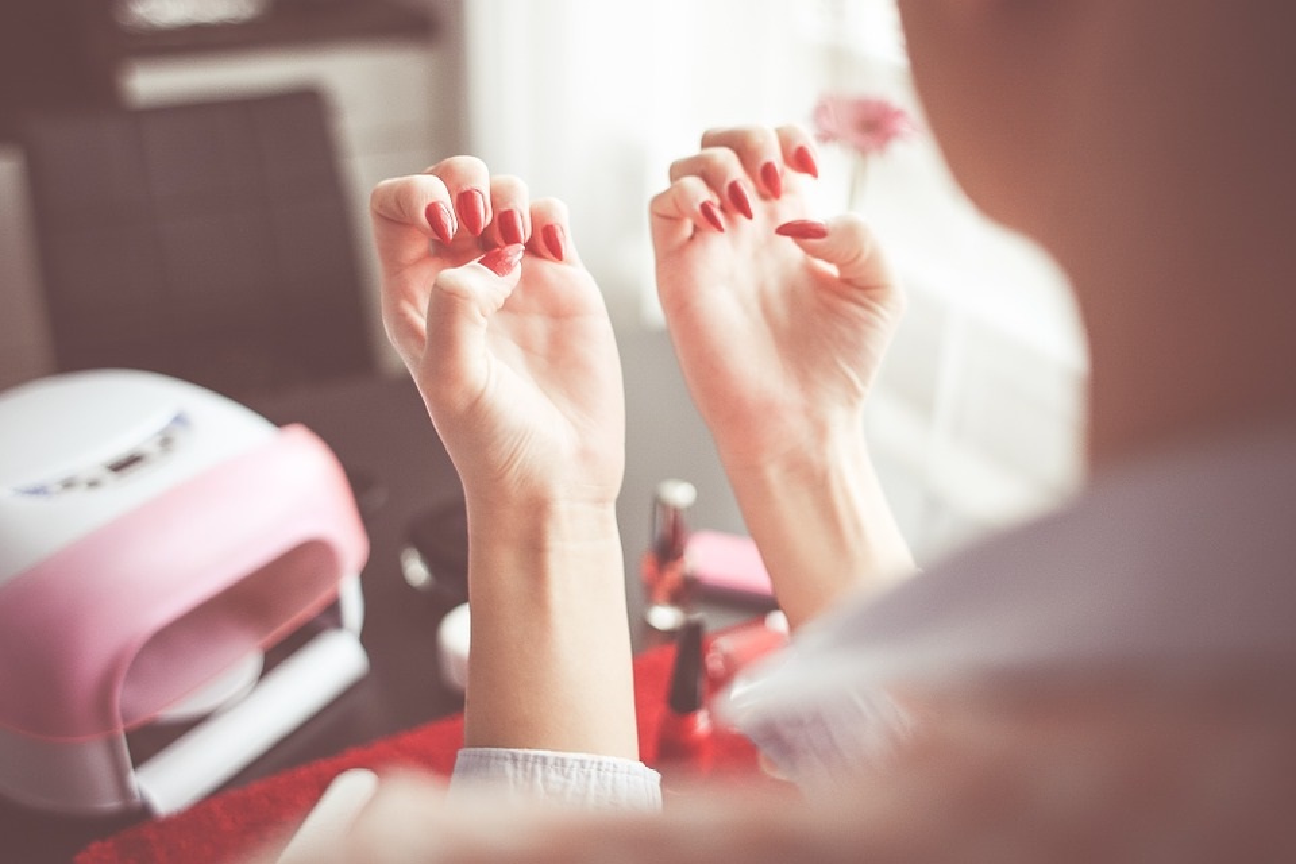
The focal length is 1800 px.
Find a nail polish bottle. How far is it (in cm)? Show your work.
Position in the image: (668, 558)
Endpoints: (663, 632), (674, 479)
Size in pixels = sqrt((674 - 663)^2 + (632 - 479)^2) = 153 px
Physical size: about 7.5 cm
Distance = focal length * physical size / size in pixels = 1800 * 7.5 / 153 = 88.2 cm
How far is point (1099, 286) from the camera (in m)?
0.477
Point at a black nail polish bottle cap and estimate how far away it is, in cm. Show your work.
Position in the image: (687, 668)
Endpoints: (683, 713), (693, 616)
Size in pixels = sqrt((693 - 683)^2 + (713 - 616)^2) = 98 px
Physical size: about 4.2 cm
Distance = focal length * physical size / size in pixels = 1800 * 4.2 / 98 = 77.1 cm
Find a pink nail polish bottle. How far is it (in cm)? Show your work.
Position in the image: (686, 709)
Endpoints: (683, 774), (690, 617)
Size in pixels = sqrt((690 - 683)^2 + (774 - 617)^2) = 157 px
Physical size: about 6.7 cm
Distance = focal length * physical size / size in pixels = 1800 * 6.7 / 157 = 76.8 cm
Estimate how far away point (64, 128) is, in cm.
122.4
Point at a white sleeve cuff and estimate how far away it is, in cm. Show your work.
Position in the image: (560, 779)
Endpoints: (455, 766), (660, 790)
Size in pixels = sqrt((660 - 455)^2 + (790 - 766)^2) = 206 px
Physical size: about 7.5 cm
Distance = focal length * physical size / size in pixels = 1800 * 7.5 / 206 = 65.5 cm
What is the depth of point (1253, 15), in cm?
44.0
